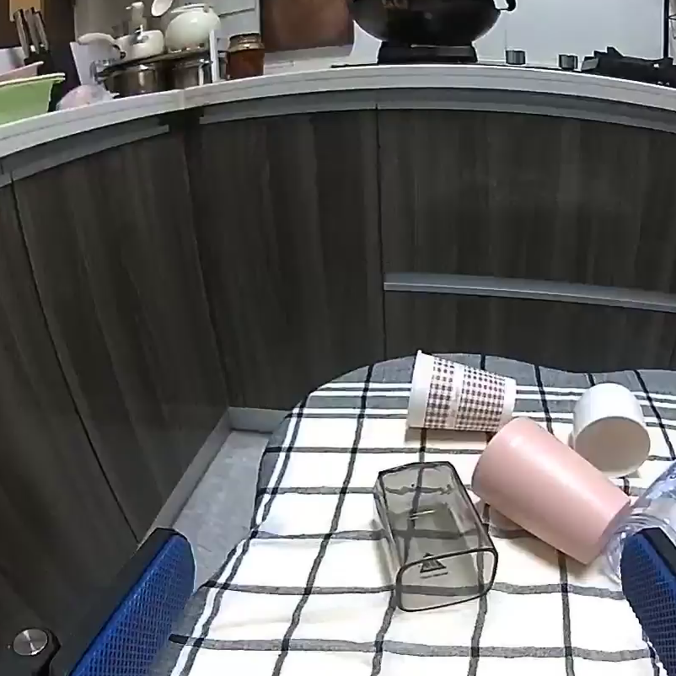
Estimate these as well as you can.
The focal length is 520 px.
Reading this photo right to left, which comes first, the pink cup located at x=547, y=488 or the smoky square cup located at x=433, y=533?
the pink cup

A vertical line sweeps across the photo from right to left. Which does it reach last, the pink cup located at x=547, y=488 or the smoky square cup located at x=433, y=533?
the smoky square cup

